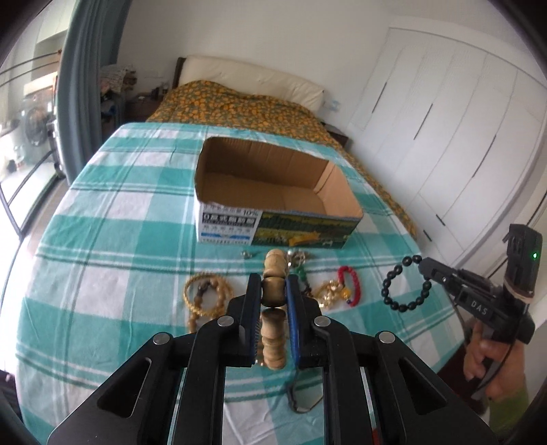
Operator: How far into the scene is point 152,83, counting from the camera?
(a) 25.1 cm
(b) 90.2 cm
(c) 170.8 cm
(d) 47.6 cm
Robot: c
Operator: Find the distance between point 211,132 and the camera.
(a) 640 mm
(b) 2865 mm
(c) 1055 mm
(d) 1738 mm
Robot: a
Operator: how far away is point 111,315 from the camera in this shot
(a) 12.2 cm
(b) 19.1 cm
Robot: b
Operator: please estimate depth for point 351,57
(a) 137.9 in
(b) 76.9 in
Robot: b
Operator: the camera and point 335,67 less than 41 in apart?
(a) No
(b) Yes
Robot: a
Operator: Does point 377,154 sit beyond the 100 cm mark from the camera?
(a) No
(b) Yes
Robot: b
